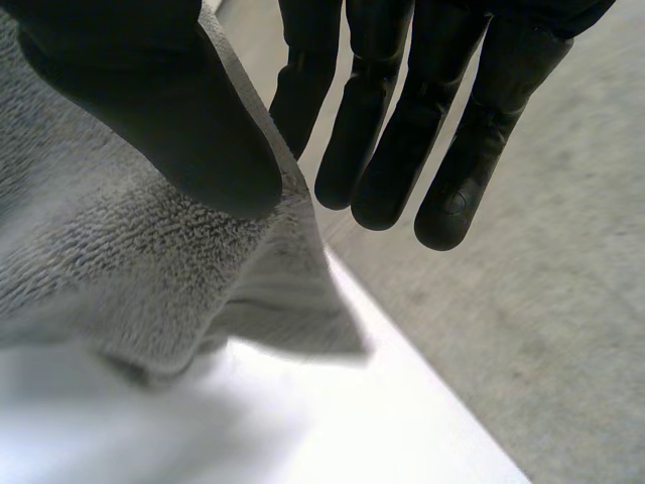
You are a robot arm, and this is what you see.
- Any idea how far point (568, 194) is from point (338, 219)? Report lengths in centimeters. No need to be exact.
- Approx. 40cm.
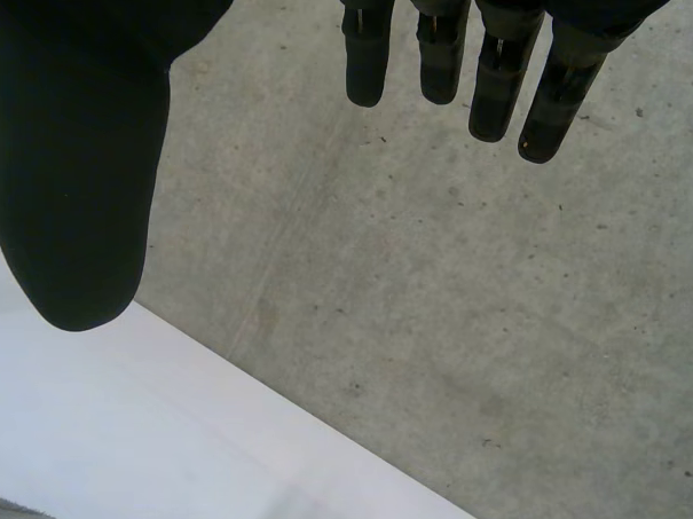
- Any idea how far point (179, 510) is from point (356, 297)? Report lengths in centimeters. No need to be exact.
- Approx. 36cm.
